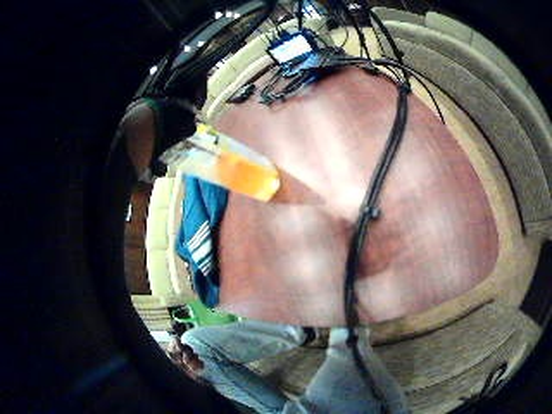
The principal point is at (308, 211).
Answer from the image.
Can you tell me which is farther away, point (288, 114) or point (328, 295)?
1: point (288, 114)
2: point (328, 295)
1
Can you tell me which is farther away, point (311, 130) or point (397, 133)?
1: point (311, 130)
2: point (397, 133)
1
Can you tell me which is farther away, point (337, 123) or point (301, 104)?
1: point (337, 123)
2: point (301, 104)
2
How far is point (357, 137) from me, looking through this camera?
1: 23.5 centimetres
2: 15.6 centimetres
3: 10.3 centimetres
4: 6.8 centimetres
3
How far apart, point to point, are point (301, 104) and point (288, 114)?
2.5 centimetres
